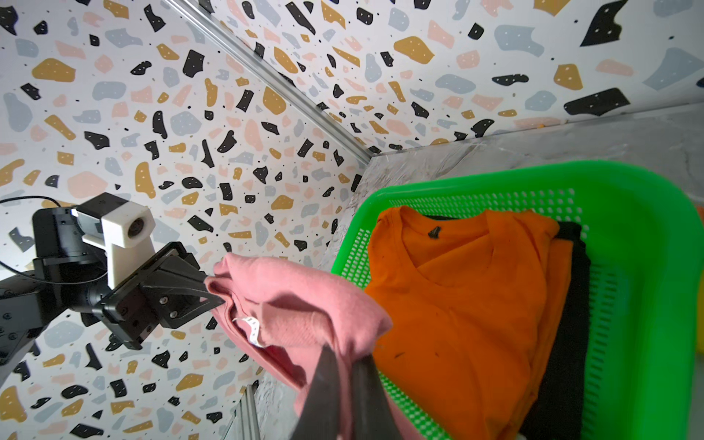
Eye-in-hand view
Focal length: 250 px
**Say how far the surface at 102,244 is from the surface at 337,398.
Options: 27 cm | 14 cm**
27 cm

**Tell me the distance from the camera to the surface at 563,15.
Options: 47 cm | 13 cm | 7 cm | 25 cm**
25 cm

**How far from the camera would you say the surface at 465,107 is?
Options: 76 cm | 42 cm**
42 cm

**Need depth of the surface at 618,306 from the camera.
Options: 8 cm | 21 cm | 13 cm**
21 cm

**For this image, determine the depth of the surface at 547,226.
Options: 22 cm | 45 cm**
22 cm

